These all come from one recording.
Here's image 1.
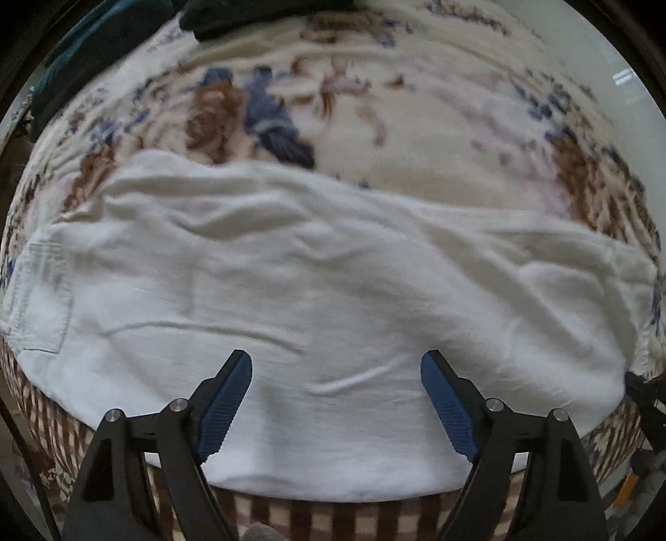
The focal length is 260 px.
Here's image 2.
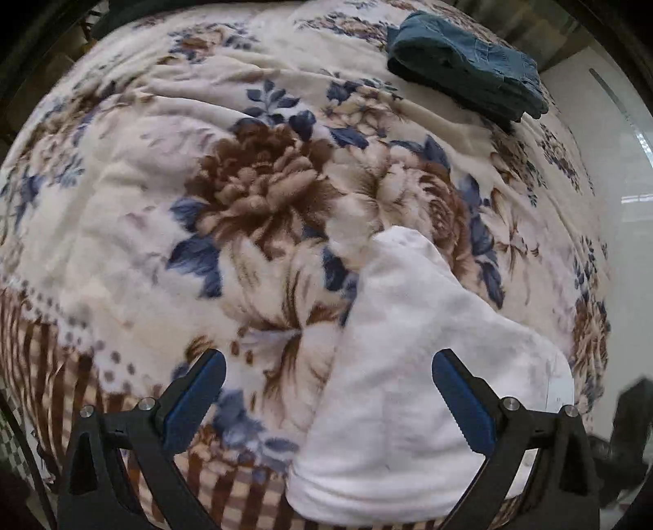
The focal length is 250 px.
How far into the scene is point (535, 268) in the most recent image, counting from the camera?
Judging by eye, point (535, 268) in the most recent image is 22.1 centimetres from the camera.
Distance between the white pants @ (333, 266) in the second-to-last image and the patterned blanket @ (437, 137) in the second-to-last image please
Between the white pants @ (333, 266) in the second-to-last image and the patterned blanket @ (437, 137) in the second-to-last image, the distance is 11.4 centimetres.
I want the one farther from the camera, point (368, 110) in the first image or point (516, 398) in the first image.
Between point (516, 398) in the first image and point (368, 110) in the first image, the one that lies farther from the camera is point (368, 110) in the first image.
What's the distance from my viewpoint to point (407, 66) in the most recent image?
Relative to the camera, point (407, 66) in the most recent image sits at a depth of 25.2 centimetres.
